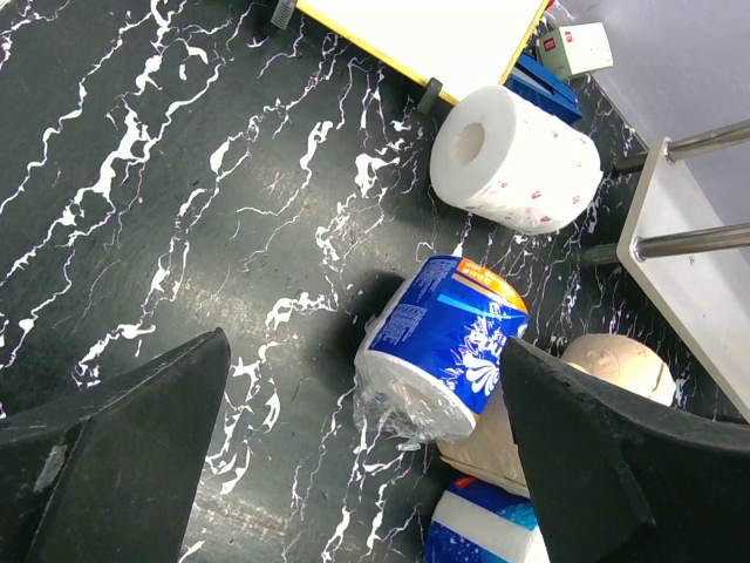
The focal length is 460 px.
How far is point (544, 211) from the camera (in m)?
0.417
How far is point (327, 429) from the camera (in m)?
0.371
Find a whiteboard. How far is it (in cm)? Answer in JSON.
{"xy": [464, 43], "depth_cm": 41.3}
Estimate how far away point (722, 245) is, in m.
0.456
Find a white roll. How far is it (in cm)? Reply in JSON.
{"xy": [511, 164], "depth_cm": 36.9}
